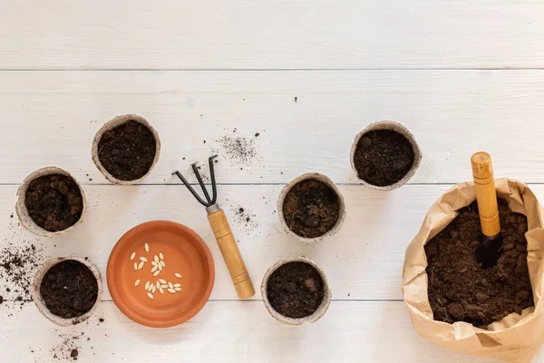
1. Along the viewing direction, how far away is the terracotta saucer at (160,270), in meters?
It's roughly 1.008 meters from the lens.
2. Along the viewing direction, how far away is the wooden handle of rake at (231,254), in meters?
It's roughly 0.976 meters from the lens.
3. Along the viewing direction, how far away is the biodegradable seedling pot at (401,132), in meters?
It's roughly 0.963 meters from the lens.
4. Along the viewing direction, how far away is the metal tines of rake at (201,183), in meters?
It's roughly 0.981 meters from the lens.
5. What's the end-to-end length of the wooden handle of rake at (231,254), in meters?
Approximately 0.108 meters.
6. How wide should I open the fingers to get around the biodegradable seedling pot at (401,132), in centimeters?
Around 7.8 centimeters, I'd say.
